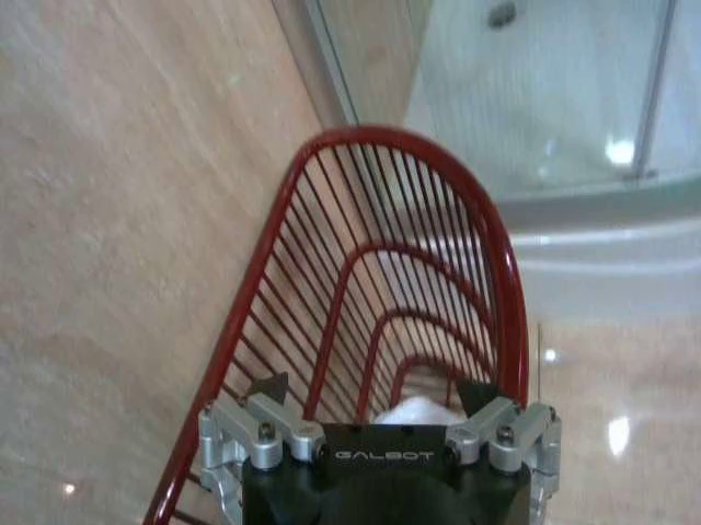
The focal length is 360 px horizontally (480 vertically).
If I'm looking through this camera, how far away is the spot at <382, 251>? No need to be exact. Answer: 425 millimetres.
Which one is farther, camera-wise: the spot at <341, 144> or the spot at <564, 307>? Answer: The spot at <564, 307>.
Depth reading at the spot at <655, 251>? No need to be exact. Answer: 423 millimetres.
farther from camera: the spot at <638, 47> or the spot at <112, 294>? Answer: The spot at <638, 47>.
Taking 400 millimetres as the threshold, is the spot at <99, 76> beyond it from the camera? Answer yes or no. Answer: No.
In the actual world, the spot at <112, 294> is how far from the spot at <341, 144>? No need to be exact. Answer: 211 millimetres.
